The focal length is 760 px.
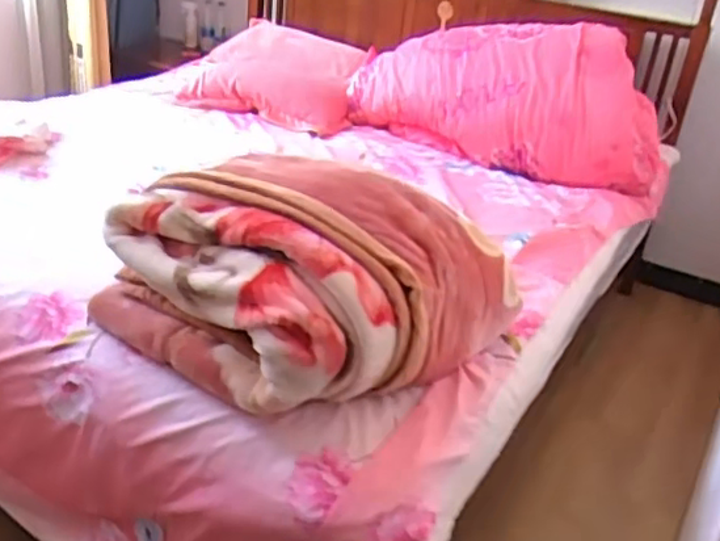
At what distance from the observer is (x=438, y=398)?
1.253 metres

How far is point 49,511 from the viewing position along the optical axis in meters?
1.355

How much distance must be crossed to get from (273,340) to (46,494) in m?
0.601

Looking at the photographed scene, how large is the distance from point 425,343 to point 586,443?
117.3 centimetres

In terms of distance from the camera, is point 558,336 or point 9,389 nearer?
point 9,389

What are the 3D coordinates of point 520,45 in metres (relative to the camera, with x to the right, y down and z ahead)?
(0.503, -0.708, 2.388)

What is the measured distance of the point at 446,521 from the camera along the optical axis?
3.582 ft

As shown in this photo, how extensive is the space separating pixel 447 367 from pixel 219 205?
46.9 cm

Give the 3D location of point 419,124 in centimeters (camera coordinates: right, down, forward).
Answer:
(19.5, -48.4, 251.0)

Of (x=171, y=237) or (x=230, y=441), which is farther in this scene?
(x=171, y=237)

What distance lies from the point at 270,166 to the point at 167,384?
0.448m

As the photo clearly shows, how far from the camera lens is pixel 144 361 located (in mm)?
1254

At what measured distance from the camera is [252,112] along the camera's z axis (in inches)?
105.94

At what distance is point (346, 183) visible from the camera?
1266mm

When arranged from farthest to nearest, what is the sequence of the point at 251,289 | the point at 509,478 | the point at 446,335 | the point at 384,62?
the point at 384,62 → the point at 509,478 → the point at 446,335 → the point at 251,289

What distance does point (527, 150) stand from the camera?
88.39 inches

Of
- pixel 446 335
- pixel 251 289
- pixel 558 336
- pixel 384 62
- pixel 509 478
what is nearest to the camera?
pixel 251 289

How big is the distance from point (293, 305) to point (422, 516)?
1.125 ft

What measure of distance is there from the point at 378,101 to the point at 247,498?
5.747 feet

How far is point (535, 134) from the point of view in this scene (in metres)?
2.229

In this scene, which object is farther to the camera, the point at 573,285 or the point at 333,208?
the point at 573,285

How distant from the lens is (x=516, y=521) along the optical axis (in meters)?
1.912

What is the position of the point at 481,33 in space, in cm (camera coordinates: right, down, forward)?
(40.0, -77.6, 248.8)
